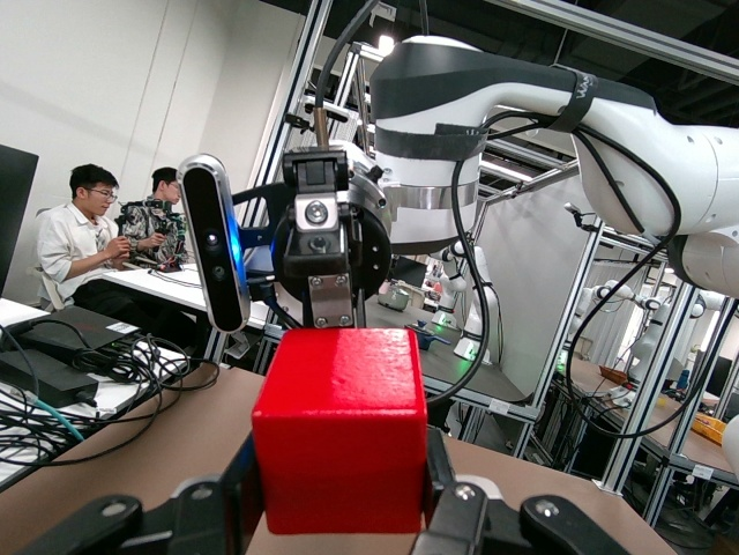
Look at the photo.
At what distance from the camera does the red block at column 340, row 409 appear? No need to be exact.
It's about 12 centimetres away.

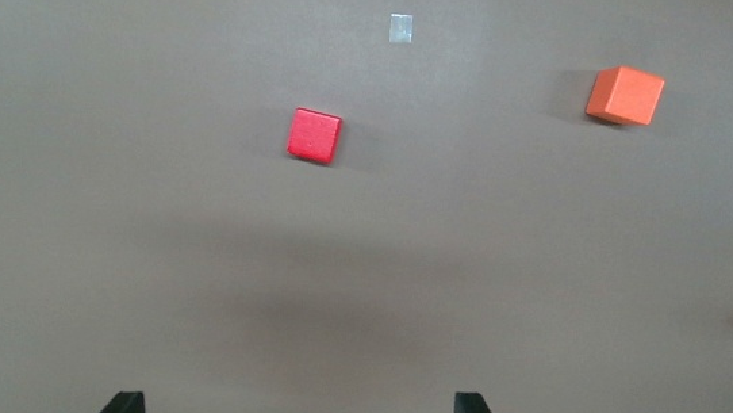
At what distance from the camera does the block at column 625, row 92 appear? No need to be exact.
It's about 53 centimetres away.

